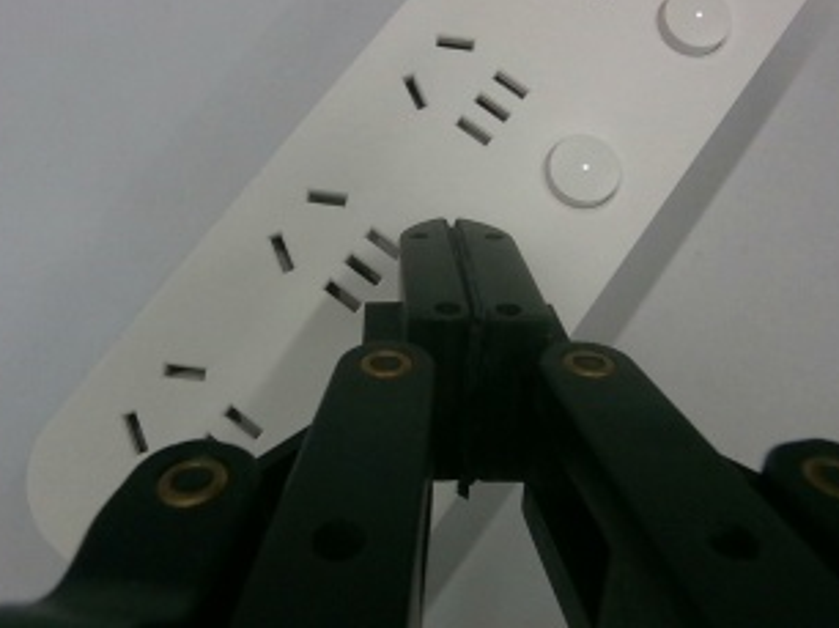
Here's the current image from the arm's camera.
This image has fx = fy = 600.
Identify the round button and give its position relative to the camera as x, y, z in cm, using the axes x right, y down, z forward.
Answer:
[3.5, -2.5, 11.8]
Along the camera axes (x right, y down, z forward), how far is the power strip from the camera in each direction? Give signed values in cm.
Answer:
[0.5, -2.7, 11.9]
